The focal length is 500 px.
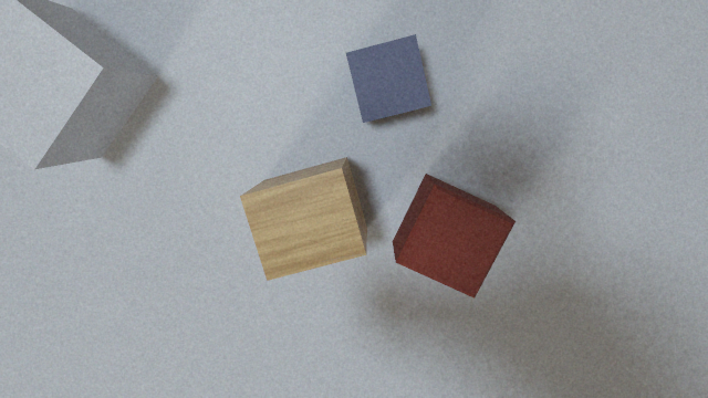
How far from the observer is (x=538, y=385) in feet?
0.75

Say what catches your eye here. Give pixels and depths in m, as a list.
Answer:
- block [306, 219]: 0.175 m

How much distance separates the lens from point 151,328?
0.23 meters

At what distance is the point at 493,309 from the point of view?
0.727 feet

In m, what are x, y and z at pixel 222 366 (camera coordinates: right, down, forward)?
(-0.061, 0.077, 0.231)

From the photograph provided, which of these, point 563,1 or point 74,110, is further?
point 563,1

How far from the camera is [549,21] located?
0.20 m

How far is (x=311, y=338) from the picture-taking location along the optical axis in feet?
0.74

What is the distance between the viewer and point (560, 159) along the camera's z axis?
0.686 feet

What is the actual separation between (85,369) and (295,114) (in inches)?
6.11

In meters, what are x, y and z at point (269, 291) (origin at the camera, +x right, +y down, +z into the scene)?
(-0.038, 0.041, 0.224)

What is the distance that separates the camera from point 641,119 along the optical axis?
0.673 feet

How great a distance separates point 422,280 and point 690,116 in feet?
0.42

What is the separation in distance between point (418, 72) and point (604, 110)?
0.275 feet

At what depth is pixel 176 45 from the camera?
0.676ft

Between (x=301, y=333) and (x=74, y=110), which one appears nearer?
(x=74, y=110)

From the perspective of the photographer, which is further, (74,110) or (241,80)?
(241,80)

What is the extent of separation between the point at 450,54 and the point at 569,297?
11.7 cm
